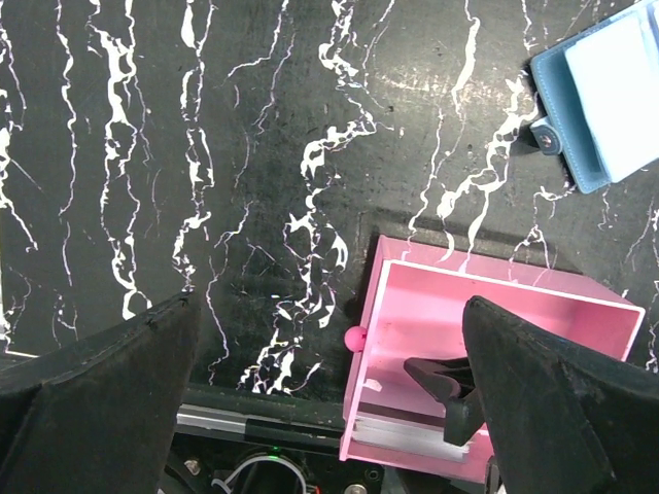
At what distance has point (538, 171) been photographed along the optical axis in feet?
1.067

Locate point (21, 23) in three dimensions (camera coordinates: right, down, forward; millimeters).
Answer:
(-223, -162, 323)

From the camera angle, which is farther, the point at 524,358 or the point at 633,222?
the point at 633,222

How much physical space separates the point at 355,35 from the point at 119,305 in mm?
283

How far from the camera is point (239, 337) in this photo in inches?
14.71

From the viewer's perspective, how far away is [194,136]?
1.098 ft

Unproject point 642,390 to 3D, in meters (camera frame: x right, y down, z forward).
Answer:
(0.050, 0.023, 0.069)

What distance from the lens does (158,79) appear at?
0.326 metres

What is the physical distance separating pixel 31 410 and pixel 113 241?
0.319 metres

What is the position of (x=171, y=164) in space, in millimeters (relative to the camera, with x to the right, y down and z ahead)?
(-120, -63, 341)

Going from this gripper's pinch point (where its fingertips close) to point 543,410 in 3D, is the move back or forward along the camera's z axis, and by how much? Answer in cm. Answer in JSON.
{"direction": "back", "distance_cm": 5.8}

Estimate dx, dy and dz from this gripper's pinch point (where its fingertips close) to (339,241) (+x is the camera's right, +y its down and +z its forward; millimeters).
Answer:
(8, -23, 198)

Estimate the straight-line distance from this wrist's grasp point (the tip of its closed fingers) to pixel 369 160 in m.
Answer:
0.202

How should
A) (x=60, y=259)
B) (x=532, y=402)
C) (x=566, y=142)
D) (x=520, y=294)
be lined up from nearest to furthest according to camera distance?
(x=532, y=402) < (x=566, y=142) < (x=520, y=294) < (x=60, y=259)

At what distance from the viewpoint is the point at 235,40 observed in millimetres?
316

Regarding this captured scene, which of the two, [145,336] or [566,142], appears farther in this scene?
[566,142]

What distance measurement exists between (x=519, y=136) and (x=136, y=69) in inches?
11.13

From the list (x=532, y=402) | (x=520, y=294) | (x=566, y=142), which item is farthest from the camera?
(x=520, y=294)

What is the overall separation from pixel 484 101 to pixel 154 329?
0.929 ft

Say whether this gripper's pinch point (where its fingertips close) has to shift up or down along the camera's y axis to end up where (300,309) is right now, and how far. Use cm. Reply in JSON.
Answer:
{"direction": "down", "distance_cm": 3.2}

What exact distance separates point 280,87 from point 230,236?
11.8 centimetres

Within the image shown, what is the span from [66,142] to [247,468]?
304mm

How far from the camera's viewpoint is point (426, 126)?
1.057 ft

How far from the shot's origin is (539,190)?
0.328 metres

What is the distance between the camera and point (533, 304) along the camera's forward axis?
344 millimetres

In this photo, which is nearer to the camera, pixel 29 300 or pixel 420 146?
pixel 420 146

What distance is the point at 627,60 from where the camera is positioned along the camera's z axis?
11.43 inches
